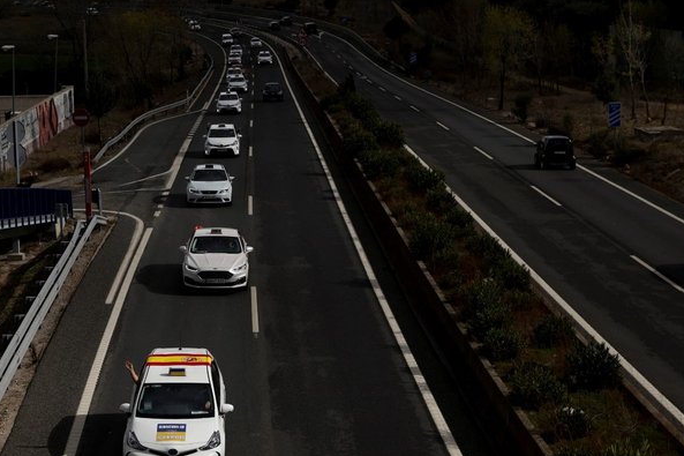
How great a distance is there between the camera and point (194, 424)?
1650 cm

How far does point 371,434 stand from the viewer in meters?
18.4

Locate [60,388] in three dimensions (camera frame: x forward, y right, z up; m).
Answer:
(20.35, -5.43, -3.09)

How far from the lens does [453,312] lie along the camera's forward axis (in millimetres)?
23947

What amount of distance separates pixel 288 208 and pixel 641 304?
53.0ft

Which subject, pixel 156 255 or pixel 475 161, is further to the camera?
pixel 475 161

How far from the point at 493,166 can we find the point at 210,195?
49.4ft

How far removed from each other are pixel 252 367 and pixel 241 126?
147 feet

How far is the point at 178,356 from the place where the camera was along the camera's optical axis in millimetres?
18296

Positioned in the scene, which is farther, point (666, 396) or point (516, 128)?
point (516, 128)

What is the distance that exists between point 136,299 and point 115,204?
1463 cm

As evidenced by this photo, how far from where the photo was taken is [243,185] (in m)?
44.9

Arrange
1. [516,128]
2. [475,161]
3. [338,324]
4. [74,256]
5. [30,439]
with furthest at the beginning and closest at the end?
[516,128] → [475,161] → [74,256] → [338,324] → [30,439]

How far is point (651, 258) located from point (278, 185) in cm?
1764

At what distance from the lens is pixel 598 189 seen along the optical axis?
43538mm

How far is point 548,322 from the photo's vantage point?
2221 cm

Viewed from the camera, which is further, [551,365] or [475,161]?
[475,161]

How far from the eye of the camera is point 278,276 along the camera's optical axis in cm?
2979

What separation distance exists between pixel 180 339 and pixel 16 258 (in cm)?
1463

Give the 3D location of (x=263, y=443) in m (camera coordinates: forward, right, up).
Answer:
(18.01, -1.33, -3.64)

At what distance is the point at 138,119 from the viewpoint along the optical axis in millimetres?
64646

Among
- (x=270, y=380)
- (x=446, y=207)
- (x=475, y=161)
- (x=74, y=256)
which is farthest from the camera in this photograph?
(x=475, y=161)

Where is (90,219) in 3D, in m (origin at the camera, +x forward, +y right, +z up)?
(34.51, -8.29, 0.26)
